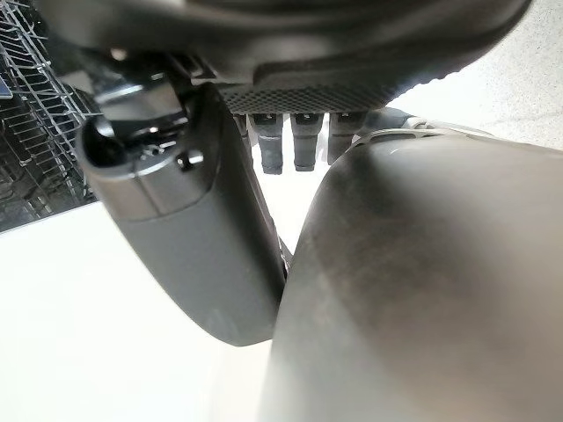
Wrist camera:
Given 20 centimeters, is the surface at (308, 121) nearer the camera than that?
Yes

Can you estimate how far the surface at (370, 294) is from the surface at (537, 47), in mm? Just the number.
722

